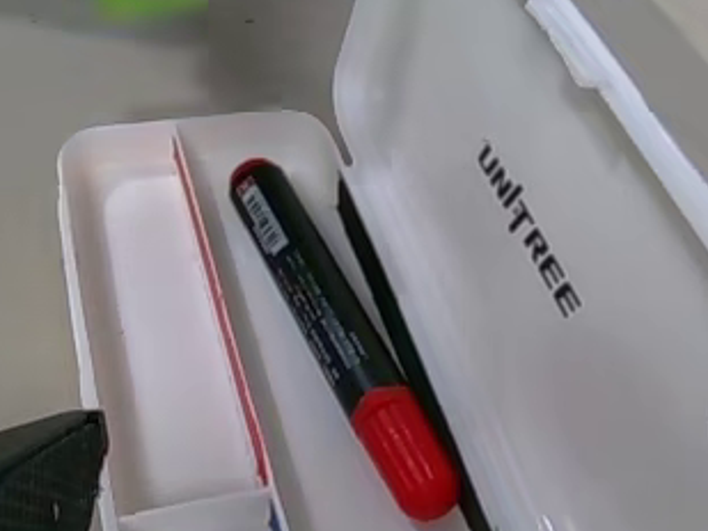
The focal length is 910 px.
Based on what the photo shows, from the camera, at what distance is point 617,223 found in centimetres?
18.1

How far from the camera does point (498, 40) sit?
0.221 meters

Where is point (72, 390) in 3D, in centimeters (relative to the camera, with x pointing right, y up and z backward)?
(-7.8, -3.4, -24.5)

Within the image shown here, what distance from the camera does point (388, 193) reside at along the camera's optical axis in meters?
0.274

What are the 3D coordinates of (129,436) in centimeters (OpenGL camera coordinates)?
(-6.0, -4.6, -23.7)

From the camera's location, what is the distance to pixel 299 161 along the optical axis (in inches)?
11.92

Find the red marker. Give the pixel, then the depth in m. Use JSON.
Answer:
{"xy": [344, 333], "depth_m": 0.241}

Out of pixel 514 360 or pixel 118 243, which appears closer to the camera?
pixel 514 360

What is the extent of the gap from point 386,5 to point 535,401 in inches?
5.10

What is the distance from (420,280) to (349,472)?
0.058m

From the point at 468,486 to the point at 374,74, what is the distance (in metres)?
0.132

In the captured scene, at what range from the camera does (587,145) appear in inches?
7.45

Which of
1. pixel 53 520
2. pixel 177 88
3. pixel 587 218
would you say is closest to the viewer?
pixel 53 520

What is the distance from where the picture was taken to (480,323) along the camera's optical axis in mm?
233

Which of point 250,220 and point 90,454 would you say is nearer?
point 90,454

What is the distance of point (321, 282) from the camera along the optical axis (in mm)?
252

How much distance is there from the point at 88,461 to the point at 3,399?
0.161m

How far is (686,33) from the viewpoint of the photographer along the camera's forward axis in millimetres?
405
